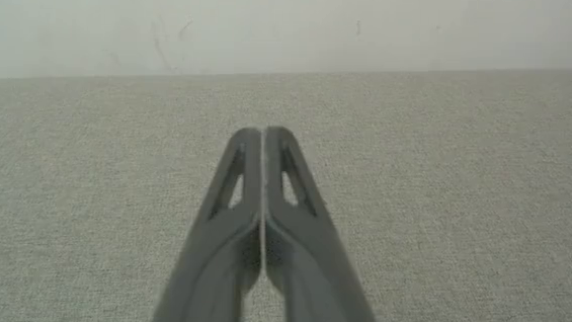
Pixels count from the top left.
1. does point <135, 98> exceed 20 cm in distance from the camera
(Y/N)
Y
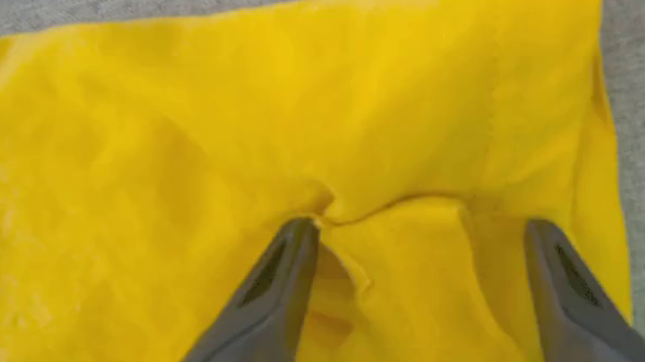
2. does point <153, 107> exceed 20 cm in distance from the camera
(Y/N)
N
